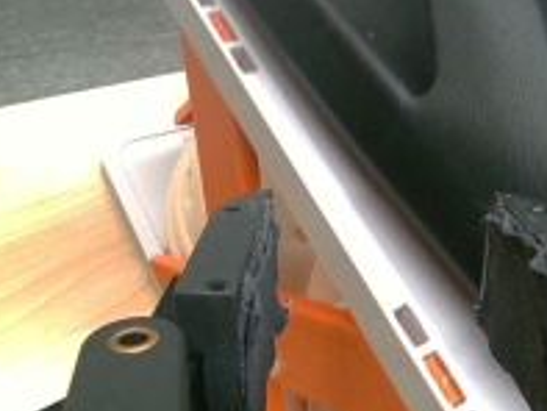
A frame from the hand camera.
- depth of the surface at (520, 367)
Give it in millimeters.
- 91mm
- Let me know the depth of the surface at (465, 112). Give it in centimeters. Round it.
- 14cm
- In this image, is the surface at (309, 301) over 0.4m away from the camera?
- No
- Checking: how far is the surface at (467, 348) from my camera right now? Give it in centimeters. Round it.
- 13cm
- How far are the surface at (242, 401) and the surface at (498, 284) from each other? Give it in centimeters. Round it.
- 5cm
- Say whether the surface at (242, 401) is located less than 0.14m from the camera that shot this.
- Yes
